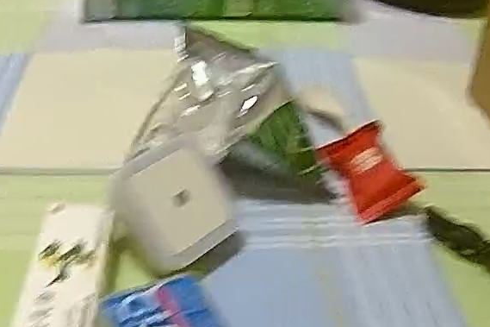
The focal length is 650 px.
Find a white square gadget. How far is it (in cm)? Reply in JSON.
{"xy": [174, 208], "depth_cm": 35.1}
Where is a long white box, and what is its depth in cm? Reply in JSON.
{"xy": [62, 303], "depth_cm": 30.7}
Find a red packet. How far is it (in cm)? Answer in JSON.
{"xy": [368, 169], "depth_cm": 41.6}
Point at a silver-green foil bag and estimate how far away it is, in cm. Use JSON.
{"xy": [221, 104], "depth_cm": 41.2}
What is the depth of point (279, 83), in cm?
43.2
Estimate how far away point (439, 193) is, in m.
0.440
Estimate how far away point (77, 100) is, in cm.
49.2
